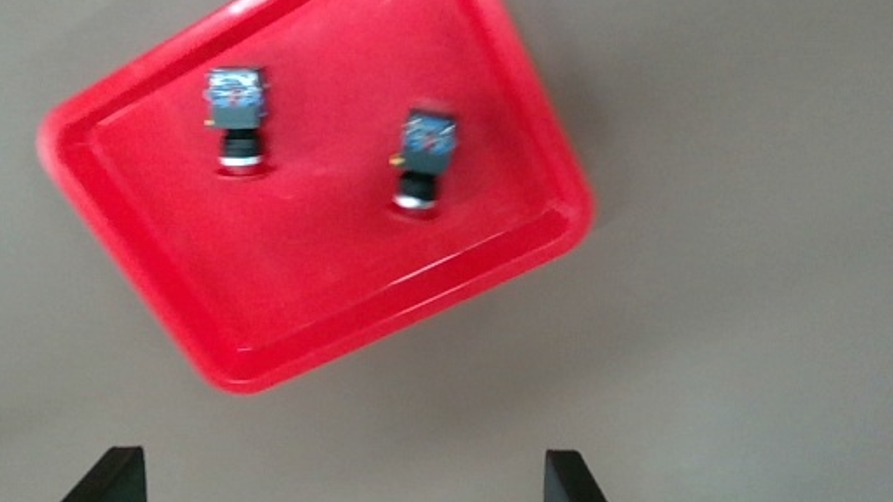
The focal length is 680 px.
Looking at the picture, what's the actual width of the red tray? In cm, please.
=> about 33 centimetres
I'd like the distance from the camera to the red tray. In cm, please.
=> about 53 centimetres
